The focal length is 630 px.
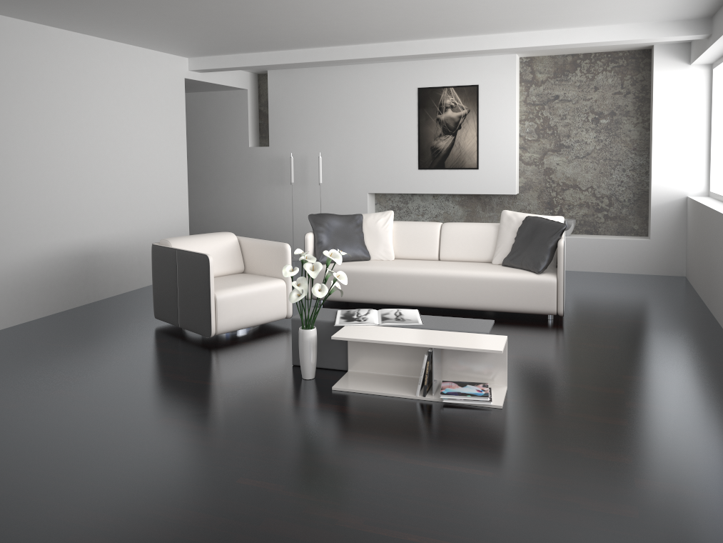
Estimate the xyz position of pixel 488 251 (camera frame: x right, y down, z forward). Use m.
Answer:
(1.15, -0.18, 5.72)

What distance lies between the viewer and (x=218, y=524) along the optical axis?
245cm

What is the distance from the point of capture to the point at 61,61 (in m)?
5.38

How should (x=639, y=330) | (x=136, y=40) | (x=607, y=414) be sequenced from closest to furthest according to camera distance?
1. (x=607, y=414)
2. (x=639, y=330)
3. (x=136, y=40)

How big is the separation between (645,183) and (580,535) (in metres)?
5.65

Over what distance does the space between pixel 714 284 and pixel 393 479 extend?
3792 millimetres

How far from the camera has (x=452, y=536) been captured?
2.36 metres

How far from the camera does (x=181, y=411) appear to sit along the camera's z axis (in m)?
3.47

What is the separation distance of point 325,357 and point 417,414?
888 mm

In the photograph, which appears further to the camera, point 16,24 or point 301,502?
point 16,24

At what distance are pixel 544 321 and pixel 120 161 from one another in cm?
428

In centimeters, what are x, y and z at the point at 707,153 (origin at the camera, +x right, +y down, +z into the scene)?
(367, -124, 656)

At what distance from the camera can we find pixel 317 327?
160 inches

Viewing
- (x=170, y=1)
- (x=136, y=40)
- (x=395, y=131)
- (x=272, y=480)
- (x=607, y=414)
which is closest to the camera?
(x=272, y=480)

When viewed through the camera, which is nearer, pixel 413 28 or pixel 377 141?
pixel 413 28

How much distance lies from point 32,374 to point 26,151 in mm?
2070

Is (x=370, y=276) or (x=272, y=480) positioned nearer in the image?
(x=272, y=480)

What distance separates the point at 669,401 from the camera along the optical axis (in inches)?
139

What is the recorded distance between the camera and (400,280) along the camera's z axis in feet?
17.8

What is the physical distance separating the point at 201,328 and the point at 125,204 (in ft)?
7.52

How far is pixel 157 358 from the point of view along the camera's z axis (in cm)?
436

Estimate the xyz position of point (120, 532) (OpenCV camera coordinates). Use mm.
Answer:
(-874, 939, 2412)

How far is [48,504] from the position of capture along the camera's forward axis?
102 inches
